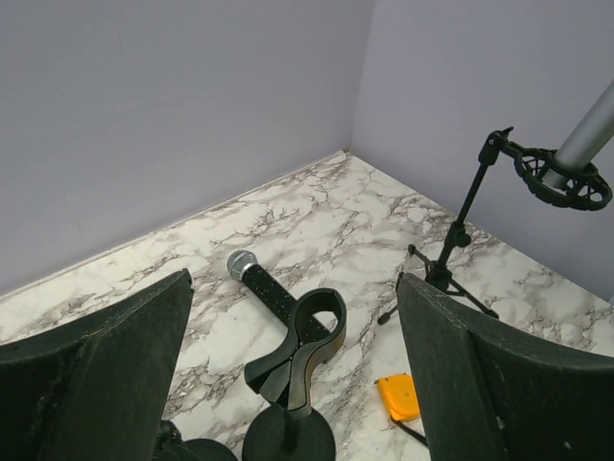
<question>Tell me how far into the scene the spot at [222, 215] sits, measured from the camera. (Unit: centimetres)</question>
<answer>roughly 75.6 cm</answer>
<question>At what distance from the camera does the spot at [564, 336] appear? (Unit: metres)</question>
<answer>roughly 0.598 m</answer>
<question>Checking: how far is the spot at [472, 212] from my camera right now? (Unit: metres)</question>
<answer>roughly 0.832 m</answer>
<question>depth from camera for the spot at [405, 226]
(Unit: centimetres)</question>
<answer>roughly 77.7 cm</answer>
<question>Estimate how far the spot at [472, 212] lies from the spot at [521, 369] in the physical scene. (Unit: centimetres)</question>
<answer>roughly 83.8 cm</answer>
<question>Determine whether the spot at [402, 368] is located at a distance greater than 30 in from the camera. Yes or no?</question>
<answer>no</answer>
